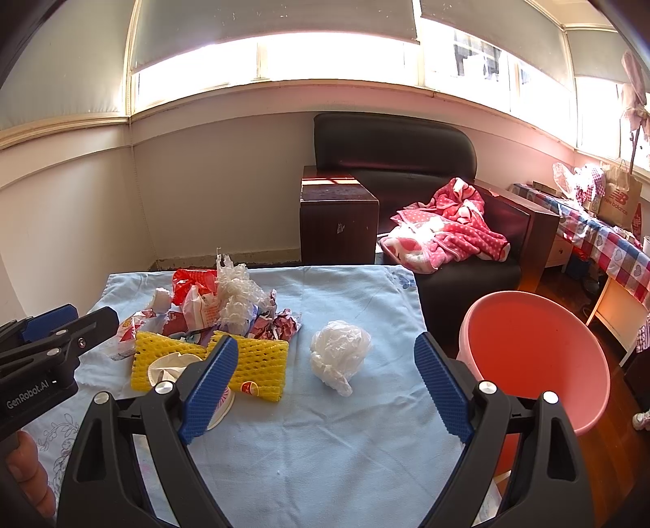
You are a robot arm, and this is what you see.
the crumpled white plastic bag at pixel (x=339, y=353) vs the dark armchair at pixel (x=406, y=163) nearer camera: The crumpled white plastic bag.
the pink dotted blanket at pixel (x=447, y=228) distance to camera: 750 mm.
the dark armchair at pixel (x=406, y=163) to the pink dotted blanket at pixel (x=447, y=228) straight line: 429 mm.
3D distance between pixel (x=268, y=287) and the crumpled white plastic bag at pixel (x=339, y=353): 187 mm.
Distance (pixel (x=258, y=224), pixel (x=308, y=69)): 889 mm.
